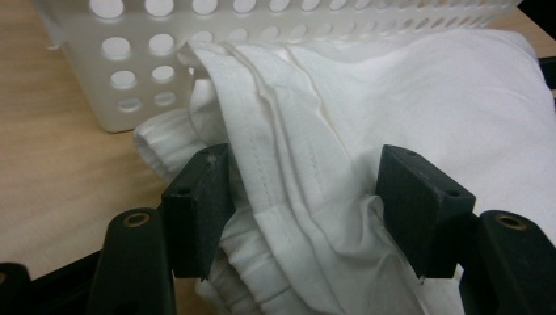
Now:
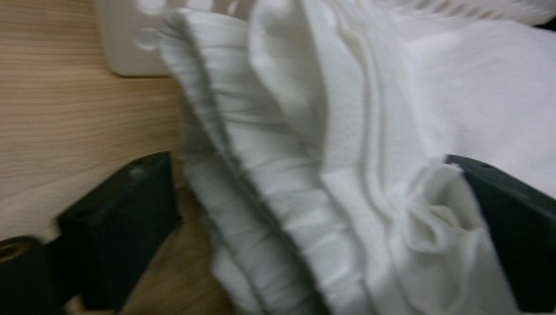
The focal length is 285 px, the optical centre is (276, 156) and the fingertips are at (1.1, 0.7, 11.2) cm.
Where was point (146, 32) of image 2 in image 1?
[125, 101]
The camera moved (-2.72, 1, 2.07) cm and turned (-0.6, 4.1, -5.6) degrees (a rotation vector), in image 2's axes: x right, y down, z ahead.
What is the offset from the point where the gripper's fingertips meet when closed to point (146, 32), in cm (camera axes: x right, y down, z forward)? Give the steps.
Match in image 1: (125, 101)
Lens distortion: small
Corrected for the turn = (125, 101) rotated by (0.6, -4.1, 5.6) degrees = (104, 79)
Parallax in y = 79 - 32 = 47 px
Pixels from centre = 79 - 156 = -77 px
Depth = (focal length * move down - pixels from centre * move ahead) / parallax = (285 * 1 - (-77) * 2.07) / 47 = (285 - (-159.39)) / 47 = 444.39 / 47 = 9.5 cm
Right of the camera = (x - centre x) * depth / focal length = (146 - 276) * 9.5 / 285 = -4.3 cm
Down from the camera = (y - centre y) * depth / focal length = (32 - 156) * 9.5 / 285 = -4.1 cm
Offset = (right, down, depth) - fingertips = (-4.3, -4.1, 9.5) - (1.1, 0.7, 11.2) = (-5.4, -4.8, -1.7) cm
Between the fingers? no
